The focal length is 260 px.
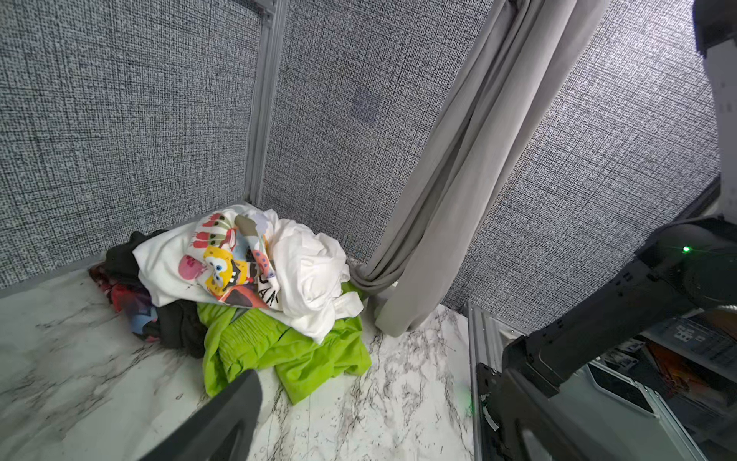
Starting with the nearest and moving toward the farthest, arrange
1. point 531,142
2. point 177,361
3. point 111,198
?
point 177,361
point 111,198
point 531,142

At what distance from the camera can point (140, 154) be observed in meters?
0.49

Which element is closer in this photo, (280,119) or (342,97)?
(342,97)

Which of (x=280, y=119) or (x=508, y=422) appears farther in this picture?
(x=280, y=119)

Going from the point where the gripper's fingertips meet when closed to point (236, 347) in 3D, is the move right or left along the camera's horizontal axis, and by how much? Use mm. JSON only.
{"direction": "left", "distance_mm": 190}

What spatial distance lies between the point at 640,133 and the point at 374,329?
0.66 meters

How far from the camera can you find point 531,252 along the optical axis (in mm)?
664

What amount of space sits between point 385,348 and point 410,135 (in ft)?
1.52

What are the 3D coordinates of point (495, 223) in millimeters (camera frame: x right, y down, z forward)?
(302, -30, 661)

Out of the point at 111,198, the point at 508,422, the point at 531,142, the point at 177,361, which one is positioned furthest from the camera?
the point at 531,142

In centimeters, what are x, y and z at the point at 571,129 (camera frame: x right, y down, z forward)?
(41.6, -21.2, 55.2)

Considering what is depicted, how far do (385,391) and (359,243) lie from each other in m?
0.42

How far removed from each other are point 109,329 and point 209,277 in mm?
167

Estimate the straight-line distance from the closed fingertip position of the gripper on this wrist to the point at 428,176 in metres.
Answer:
0.31

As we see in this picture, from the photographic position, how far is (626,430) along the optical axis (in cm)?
56.5

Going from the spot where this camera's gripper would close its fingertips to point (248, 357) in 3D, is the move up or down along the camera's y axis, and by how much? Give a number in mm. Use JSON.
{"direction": "down", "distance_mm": 107}

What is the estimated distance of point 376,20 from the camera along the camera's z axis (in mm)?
569

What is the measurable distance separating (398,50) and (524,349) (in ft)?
2.03

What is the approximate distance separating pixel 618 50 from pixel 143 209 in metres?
0.98

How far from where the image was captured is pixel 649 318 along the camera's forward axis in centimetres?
32.0

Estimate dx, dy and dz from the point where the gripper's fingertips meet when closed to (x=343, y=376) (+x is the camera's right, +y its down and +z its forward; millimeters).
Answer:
(-57, 171, 340)

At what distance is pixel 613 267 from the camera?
0.62 m

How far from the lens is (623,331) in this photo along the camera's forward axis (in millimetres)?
338

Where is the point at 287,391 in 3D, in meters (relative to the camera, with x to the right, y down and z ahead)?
(-0.132, 0.213, 0.375)

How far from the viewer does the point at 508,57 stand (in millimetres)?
289

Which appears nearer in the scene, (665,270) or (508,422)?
(508,422)

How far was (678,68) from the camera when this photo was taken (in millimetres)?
477
